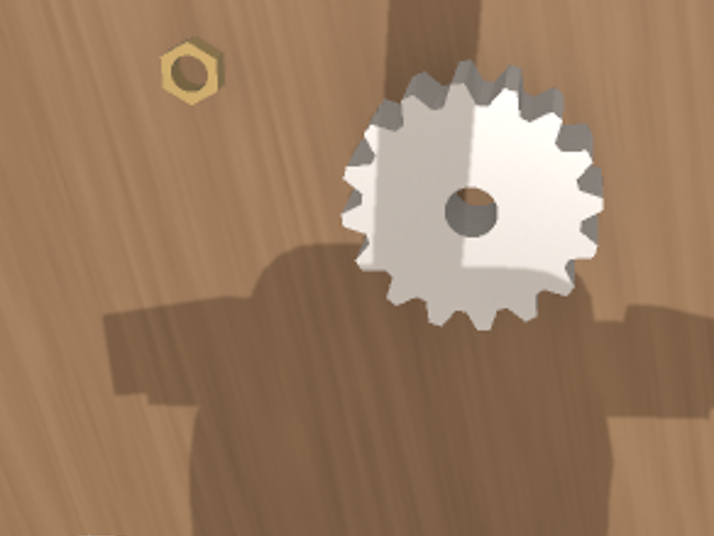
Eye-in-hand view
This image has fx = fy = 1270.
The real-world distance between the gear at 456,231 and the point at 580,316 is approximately 3.5 centimeters.
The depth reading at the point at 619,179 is 22.4 centimeters.
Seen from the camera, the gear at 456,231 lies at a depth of 21.8 centimeters.
